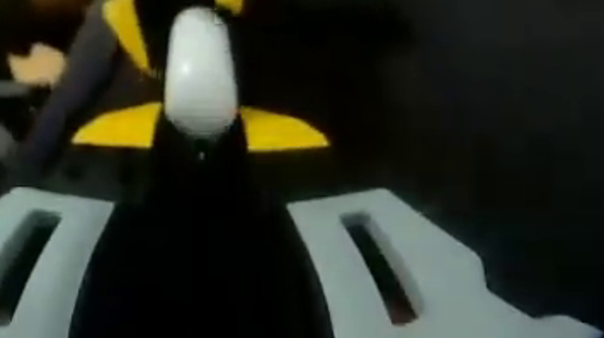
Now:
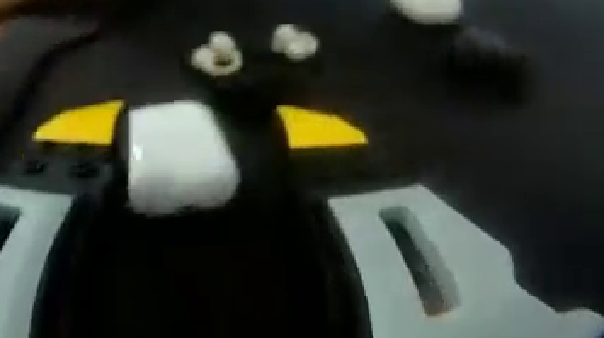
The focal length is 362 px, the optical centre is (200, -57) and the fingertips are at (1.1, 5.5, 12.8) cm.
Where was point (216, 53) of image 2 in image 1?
out of view
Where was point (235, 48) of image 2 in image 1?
out of view
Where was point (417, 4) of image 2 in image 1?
out of view
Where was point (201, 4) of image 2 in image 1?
out of view
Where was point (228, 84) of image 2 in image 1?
[325, 5]
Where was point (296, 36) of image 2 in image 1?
out of view
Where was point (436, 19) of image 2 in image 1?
out of view
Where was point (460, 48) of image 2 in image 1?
out of view
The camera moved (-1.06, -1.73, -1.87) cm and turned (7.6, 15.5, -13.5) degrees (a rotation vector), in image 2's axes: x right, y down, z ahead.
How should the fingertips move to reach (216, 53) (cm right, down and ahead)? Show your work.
Same point in image 1: out of view, so can't triangulate
Estimated depth ~ 21.6 cm
Right of the camera ~ 1.0 cm
Down from the camera ~ 6.8 cm
From the fingertips = (right, down, depth) - fingertips = (1.0, 6.8, 21.6) - (1.1, 5.5, 12.8) = (-0.1, 1.3, 8.8) cm
If I closed now, would that point be between the fingertips? no
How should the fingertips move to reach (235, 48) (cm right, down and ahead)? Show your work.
Same point in image 1: out of view, so can't triangulate
Estimated depth ~ 22.1 cm
Right of the camera ~ 2.2 cm
Down from the camera ~ 6.7 cm
From the fingertips = (right, down, depth) - fingertips = (2.2, 6.7, 22.1) - (1.1, 5.5, 12.8) = (1.1, 1.2, 9.3) cm
If I closed now, would that point be between the fingertips? no
